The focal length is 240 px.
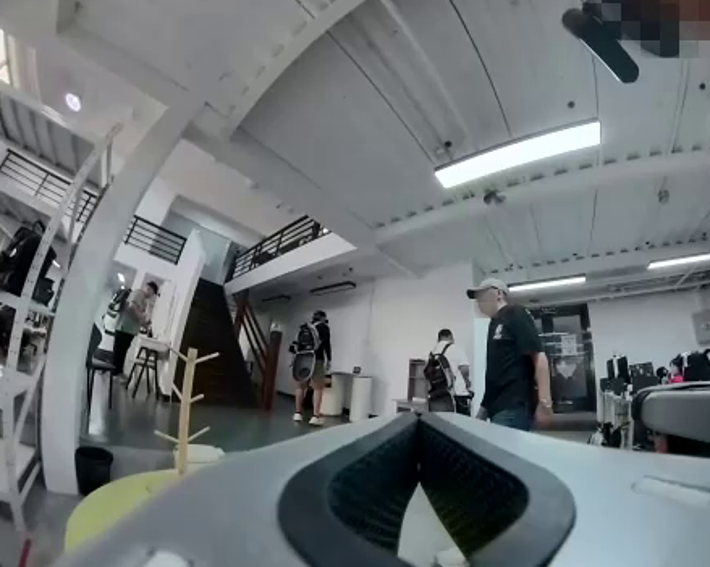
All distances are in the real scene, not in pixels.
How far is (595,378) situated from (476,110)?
580.9 centimetres

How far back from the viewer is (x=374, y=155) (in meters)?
2.311

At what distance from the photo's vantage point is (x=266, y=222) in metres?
8.941

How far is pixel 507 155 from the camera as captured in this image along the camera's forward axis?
1.441 meters

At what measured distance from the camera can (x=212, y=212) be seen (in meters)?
8.025

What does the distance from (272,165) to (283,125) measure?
46.7cm

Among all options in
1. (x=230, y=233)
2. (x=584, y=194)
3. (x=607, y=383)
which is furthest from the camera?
(x=230, y=233)

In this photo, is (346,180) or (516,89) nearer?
(516,89)

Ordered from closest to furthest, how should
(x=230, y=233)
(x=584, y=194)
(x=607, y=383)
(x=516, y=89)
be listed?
(x=516, y=89) < (x=584, y=194) < (x=607, y=383) < (x=230, y=233)

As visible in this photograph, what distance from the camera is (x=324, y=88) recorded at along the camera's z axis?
1732 millimetres

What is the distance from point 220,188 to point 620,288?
1138.9 cm

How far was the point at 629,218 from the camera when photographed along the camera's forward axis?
75.56 inches

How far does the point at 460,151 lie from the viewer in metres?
1.999

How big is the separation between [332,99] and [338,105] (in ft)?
0.254

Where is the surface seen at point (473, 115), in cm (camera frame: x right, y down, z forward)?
(89.9, -143.0, 164.9)

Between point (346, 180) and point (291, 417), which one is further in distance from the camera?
point (291, 417)

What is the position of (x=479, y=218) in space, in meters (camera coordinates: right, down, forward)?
(1.580, -0.873, 2.841)

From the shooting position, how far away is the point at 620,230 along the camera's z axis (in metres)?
2.172

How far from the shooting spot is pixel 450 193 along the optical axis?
2542 mm

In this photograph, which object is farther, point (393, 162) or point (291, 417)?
point (291, 417)

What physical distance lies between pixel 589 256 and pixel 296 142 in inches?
182.74

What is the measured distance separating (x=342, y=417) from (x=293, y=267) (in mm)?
2871

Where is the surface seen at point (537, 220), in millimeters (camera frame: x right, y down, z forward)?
(2355, -887, 2589)
